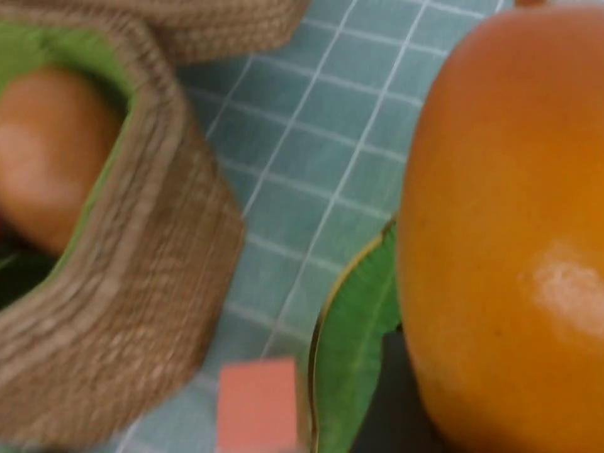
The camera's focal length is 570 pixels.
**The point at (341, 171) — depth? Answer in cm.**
36.2 cm

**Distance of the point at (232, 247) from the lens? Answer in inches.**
12.9 in

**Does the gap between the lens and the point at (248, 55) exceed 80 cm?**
no

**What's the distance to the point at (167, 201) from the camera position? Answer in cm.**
24.2 cm

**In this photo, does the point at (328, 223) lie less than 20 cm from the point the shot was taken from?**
no

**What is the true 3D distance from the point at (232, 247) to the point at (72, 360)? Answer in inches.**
4.8 in

